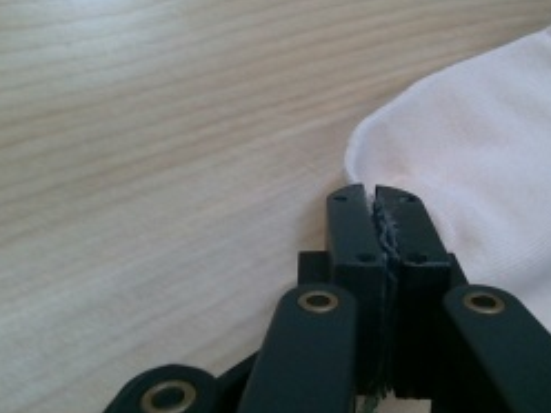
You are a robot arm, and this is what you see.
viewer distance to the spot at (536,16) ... 19.6 cm.
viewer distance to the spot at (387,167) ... 12.3 cm.
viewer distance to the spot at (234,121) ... 13.6 cm.
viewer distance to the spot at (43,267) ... 10.7 cm.
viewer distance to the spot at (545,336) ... 6.1 cm.
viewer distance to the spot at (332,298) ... 7.4 cm.
